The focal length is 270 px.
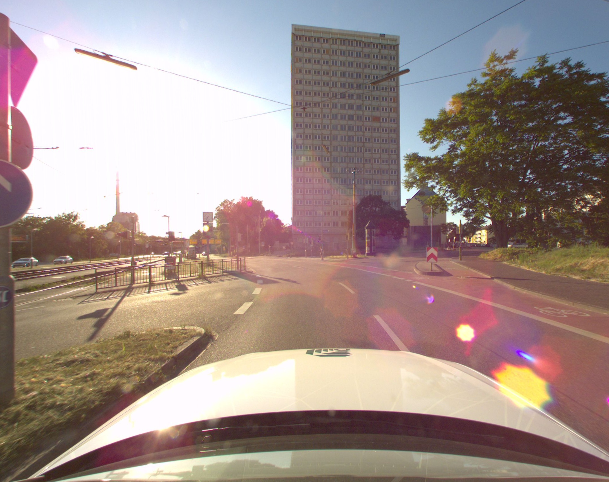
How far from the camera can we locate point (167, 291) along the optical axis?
1130 cm

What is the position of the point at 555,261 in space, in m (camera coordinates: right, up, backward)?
(11.95, -0.97, -11.99)

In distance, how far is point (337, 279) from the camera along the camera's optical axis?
12470 millimetres

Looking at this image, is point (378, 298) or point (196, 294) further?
point (196, 294)

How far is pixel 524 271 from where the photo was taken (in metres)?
11.7

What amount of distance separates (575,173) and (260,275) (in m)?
22.5

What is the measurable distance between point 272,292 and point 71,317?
5300mm

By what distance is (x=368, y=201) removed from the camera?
55373mm

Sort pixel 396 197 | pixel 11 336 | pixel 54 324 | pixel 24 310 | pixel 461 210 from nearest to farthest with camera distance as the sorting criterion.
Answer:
pixel 11 336, pixel 54 324, pixel 24 310, pixel 461 210, pixel 396 197

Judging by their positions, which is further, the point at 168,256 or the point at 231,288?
the point at 168,256

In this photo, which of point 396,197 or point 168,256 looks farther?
point 396,197

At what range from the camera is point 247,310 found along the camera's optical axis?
6.95m

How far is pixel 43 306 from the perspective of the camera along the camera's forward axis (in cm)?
930

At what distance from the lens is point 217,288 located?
37.0 feet

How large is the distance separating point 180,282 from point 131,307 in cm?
606

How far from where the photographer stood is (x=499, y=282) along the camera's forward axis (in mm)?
9229

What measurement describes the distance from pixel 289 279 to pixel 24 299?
10097mm

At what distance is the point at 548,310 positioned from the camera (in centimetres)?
552

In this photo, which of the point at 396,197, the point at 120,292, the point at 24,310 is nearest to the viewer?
the point at 24,310

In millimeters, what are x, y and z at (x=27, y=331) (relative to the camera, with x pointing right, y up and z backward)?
(-5718, -1846, -6053)

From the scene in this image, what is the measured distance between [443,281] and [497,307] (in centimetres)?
438

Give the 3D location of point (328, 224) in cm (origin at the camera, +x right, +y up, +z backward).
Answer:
(640, 418, -6823)

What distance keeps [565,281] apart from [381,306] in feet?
23.3
